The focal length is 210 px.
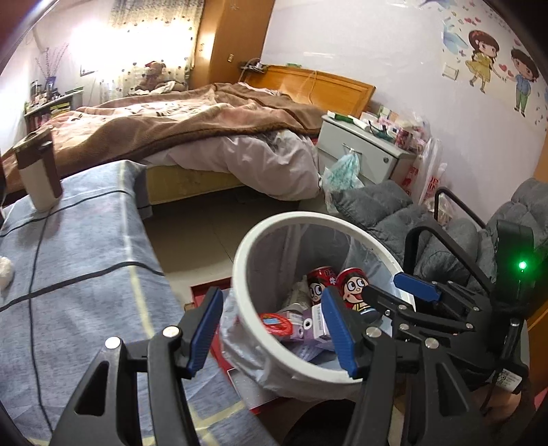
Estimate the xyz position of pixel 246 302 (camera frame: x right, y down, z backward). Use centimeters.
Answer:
(-2.3, 6.1, -18.7)

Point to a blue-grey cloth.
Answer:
(75, 268)

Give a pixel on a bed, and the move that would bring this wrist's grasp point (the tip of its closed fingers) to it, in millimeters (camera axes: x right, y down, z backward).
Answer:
(192, 130), offset (-267, -391, -486)

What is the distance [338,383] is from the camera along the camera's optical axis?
143 mm

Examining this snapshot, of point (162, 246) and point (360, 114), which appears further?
point (360, 114)

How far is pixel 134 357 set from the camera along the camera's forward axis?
0.061 meters

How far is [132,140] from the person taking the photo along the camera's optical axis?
0.527 m

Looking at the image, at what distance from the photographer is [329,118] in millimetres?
795

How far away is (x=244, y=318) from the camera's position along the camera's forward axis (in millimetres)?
176

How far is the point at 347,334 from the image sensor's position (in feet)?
0.256

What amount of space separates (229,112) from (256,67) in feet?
3.982

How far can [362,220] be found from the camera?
1.554ft

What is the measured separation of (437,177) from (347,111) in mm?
672

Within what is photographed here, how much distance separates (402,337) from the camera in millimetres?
107

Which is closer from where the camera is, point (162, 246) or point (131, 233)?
point (131, 233)

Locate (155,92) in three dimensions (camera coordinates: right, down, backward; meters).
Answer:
(-1.282, -1.590, -1.671)

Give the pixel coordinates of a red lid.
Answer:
(276, 323)

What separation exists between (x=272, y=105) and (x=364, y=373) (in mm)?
1363

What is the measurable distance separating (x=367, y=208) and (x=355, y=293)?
0.951ft

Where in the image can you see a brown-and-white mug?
(38, 172)

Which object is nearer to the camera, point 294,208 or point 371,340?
point 371,340
